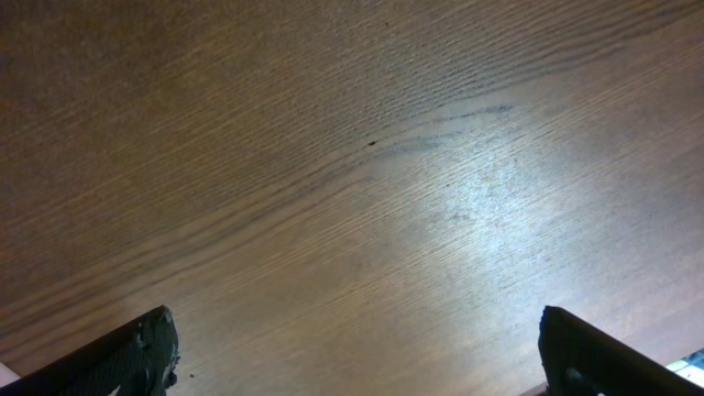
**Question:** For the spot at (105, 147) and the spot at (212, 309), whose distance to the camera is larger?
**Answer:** I'd go with the spot at (212, 309).

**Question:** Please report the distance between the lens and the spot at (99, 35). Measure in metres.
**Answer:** Roughly 0.159 m from the viewpoint.

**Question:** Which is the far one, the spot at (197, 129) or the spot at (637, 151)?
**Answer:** I think the spot at (637, 151).

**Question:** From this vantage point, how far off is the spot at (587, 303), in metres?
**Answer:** Estimated at 0.320 m.

